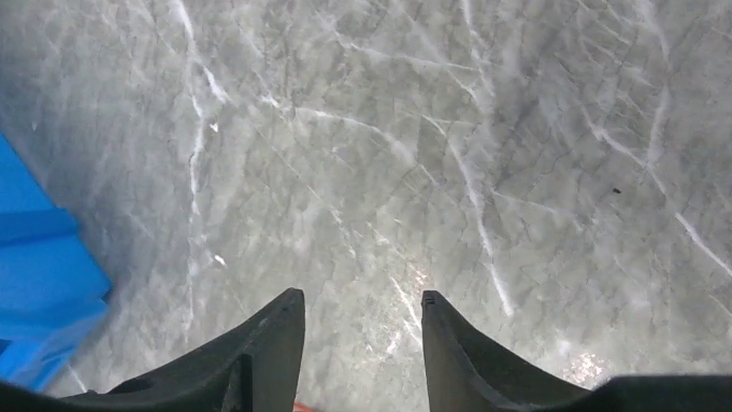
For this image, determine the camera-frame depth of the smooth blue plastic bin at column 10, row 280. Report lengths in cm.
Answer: roughly 24 centimeters
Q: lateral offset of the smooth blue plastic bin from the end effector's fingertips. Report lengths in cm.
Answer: left: 18 centimeters
